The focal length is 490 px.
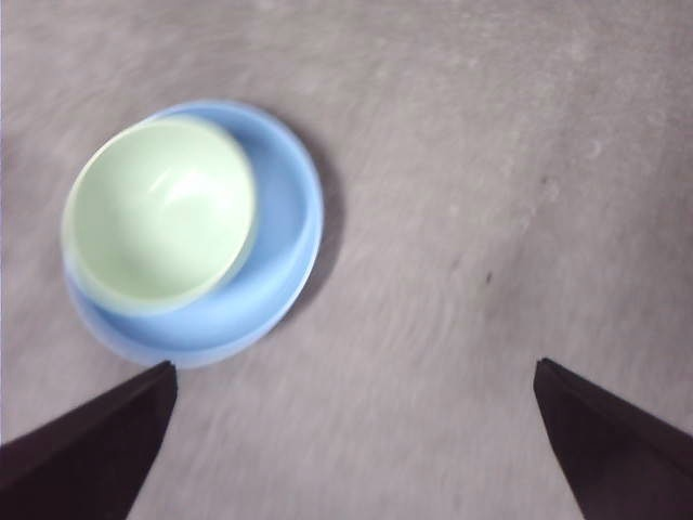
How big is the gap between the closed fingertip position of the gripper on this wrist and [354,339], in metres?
0.221

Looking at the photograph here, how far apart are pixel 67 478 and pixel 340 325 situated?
0.873 feet

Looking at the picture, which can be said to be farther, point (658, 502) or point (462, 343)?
point (462, 343)

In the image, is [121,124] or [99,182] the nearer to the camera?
[99,182]

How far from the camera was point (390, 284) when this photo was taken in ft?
1.140

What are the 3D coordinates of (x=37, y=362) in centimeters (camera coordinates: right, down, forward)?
(-24.9, 8.1, 38.3)

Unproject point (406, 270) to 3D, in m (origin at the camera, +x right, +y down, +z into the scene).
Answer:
(0.037, 0.008, 0.348)

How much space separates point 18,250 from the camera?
410mm

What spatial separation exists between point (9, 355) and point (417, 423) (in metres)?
0.324

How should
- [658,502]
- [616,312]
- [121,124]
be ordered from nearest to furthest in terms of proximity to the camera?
1. [658,502]
2. [616,312]
3. [121,124]

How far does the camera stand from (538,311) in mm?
328

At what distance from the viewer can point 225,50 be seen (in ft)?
1.377

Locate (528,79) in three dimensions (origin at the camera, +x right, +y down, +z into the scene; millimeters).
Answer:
(130, -134, 367)

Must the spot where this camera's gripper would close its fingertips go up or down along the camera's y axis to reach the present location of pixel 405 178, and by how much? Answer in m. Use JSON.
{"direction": "up", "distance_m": 0.090}

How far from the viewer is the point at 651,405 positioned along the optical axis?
0.305 m

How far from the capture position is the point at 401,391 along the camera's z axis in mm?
330

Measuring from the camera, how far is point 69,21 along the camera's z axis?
456 millimetres

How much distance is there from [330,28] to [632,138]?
24.8 cm

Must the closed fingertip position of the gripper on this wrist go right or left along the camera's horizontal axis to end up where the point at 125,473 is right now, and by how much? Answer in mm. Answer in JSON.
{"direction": "left", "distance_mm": 48}

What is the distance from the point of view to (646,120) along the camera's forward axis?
0.345 m

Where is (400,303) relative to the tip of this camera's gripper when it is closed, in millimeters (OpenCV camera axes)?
(31, 2, 220)

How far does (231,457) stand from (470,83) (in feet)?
1.063

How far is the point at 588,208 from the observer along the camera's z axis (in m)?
0.338

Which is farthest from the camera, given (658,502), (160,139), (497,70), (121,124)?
(121,124)

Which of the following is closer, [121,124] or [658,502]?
[658,502]

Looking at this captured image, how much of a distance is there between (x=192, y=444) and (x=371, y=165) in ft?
0.791

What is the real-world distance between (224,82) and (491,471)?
1.179ft
